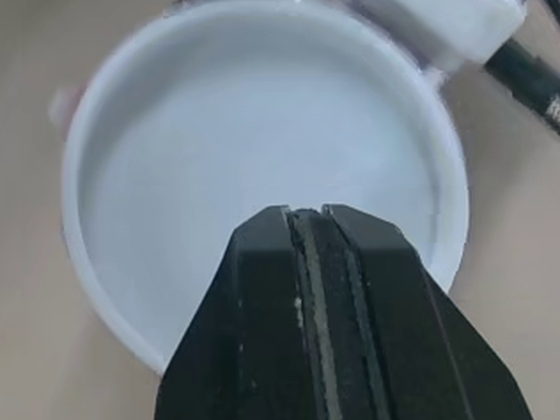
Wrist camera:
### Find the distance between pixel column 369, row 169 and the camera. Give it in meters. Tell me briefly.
The z-distance from the camera to pixel column 369, row 169 is 0.12m.

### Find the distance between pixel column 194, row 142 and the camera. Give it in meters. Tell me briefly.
The z-distance from the camera to pixel column 194, row 142 is 0.11m.

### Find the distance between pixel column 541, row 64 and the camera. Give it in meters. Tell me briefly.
The z-distance from the camera to pixel column 541, row 64 is 0.16m.

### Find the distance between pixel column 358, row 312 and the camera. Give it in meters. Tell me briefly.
The z-distance from the camera to pixel column 358, row 312 is 0.07m.

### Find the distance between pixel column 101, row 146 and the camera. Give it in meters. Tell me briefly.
The z-distance from the camera to pixel column 101, row 146 is 0.11m.

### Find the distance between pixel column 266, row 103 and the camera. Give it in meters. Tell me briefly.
The z-distance from the camera to pixel column 266, row 103 is 0.12m.

